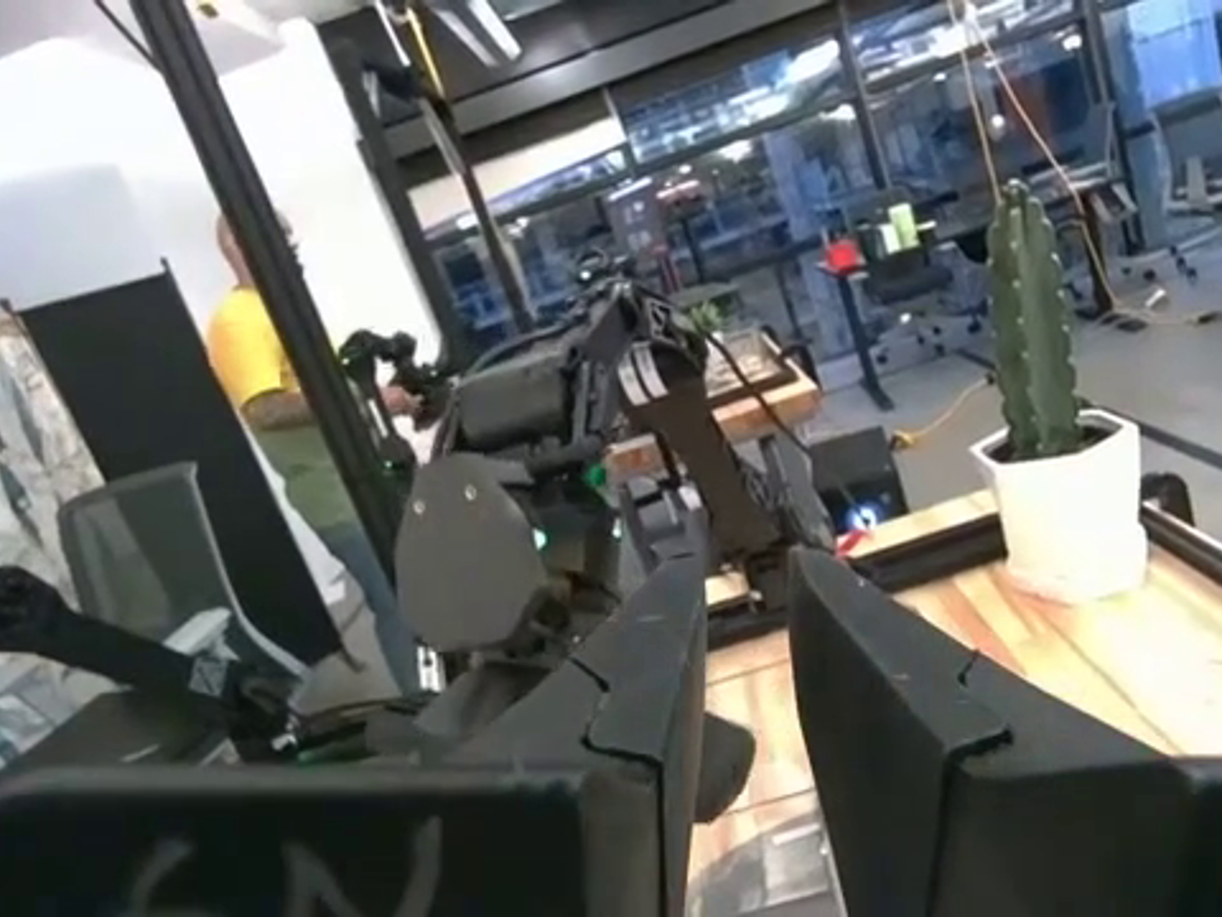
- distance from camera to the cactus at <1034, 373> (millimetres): 716
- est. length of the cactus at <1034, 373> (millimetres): 241
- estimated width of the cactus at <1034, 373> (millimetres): 60
